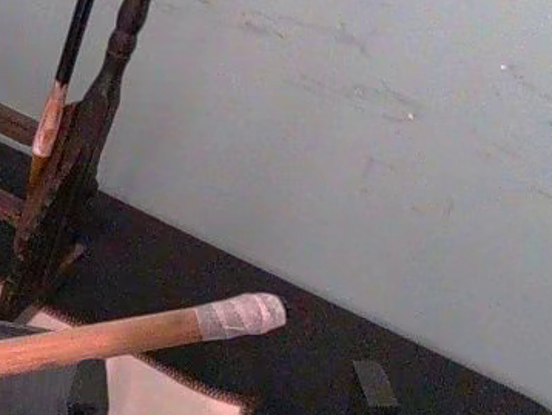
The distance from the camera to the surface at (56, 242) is 30.8 cm.
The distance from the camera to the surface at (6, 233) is 37.8 cm.
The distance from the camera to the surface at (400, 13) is 40.3 cm.
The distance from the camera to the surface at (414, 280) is 47.4 cm.
